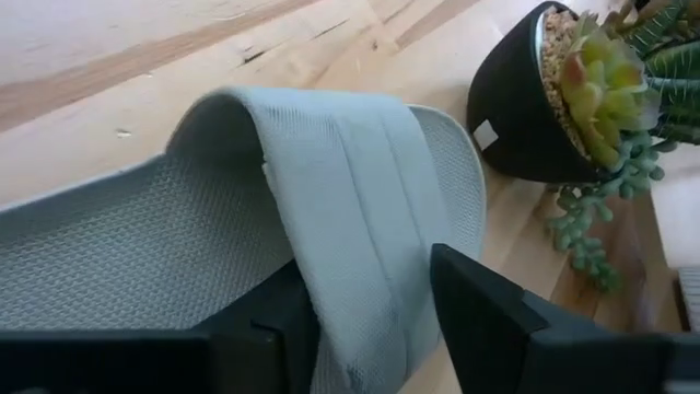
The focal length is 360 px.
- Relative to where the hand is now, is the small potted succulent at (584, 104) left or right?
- Right for the small potted succulent at (584, 104).
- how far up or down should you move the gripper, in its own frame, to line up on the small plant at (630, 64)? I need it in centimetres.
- Move the gripper 5.9 cm up.
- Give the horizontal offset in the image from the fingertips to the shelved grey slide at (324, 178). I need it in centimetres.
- 1.7 cm to the left, roughly.
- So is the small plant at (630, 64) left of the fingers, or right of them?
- Right, as far as I can tell.
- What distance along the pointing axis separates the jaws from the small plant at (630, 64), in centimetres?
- 7.8 cm more.
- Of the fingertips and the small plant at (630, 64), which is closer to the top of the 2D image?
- The small plant at (630, 64) is nearer the top of the 2D image than the fingertips.
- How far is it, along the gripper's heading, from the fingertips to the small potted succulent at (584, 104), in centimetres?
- 6.3 cm from the fingertips.
